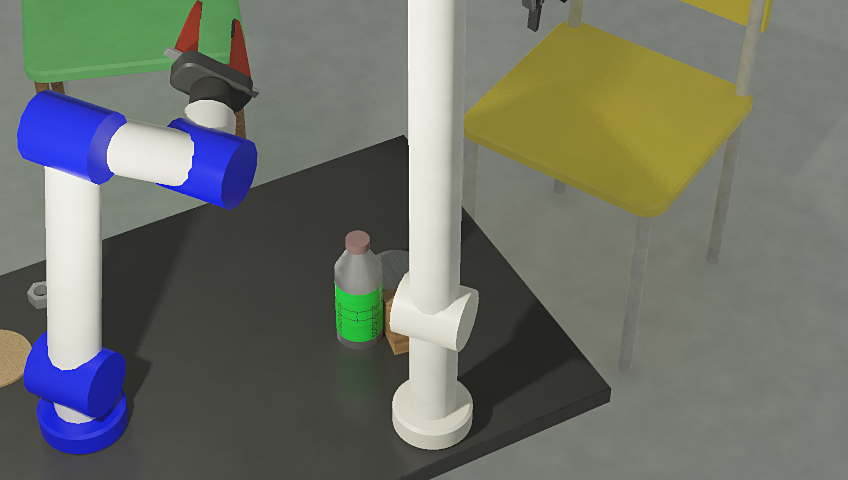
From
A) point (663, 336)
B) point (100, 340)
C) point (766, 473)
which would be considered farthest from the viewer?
point (663, 336)

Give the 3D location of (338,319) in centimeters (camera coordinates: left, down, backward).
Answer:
(10.9, 10.2, -219.1)

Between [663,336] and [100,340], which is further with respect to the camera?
[663,336]

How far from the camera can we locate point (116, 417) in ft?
6.822

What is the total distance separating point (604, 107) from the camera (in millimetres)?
3292

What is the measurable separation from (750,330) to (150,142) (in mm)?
1908

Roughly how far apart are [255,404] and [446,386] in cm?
25.9

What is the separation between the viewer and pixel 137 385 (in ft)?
7.092

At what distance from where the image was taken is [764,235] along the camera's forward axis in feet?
12.156

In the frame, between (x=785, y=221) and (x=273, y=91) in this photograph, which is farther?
(x=273, y=91)

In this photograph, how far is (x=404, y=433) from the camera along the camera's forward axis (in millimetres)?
2088

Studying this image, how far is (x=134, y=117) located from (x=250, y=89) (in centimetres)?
199.4

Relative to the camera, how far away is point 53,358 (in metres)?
2.014

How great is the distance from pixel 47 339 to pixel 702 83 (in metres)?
1.697

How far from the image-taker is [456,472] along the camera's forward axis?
3.236m

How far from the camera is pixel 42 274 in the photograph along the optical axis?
230.0 cm

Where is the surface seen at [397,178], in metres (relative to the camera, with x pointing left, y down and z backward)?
(0.038, -0.088, -2.444)

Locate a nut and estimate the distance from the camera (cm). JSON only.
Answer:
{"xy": [37, 291], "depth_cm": 226.7}
